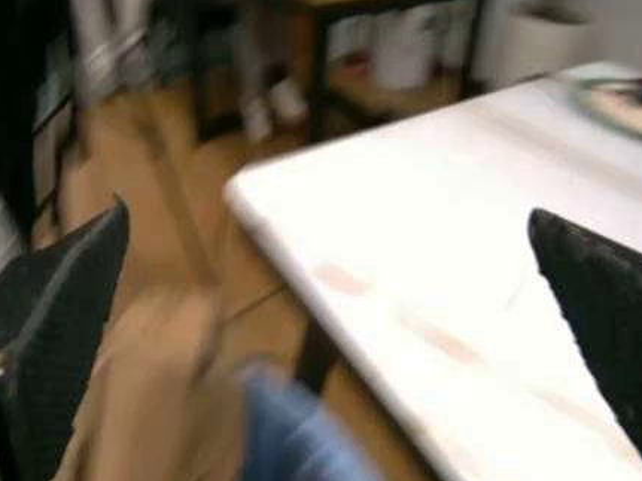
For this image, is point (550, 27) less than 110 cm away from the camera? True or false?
False.
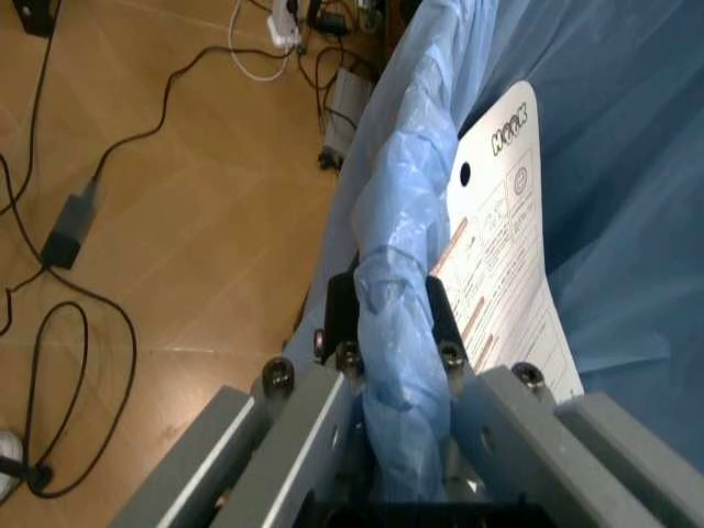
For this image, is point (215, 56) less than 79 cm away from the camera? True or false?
False.
